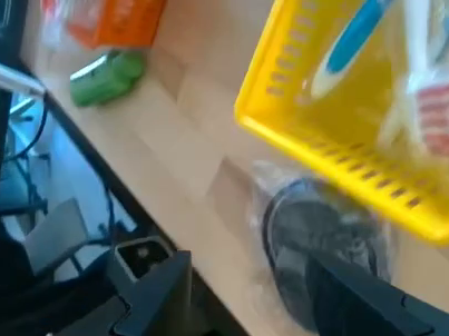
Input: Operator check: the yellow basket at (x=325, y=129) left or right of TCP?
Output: Right.
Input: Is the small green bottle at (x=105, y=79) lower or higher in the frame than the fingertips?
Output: Higher.
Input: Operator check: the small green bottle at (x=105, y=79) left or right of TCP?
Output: Left.
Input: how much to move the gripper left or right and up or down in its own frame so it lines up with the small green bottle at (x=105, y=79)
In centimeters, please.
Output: Left 11.5cm / up 4.4cm.
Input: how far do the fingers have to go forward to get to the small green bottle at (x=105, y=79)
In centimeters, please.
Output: 24.9cm.
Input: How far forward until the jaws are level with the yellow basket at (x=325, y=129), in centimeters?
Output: 9.7cm.
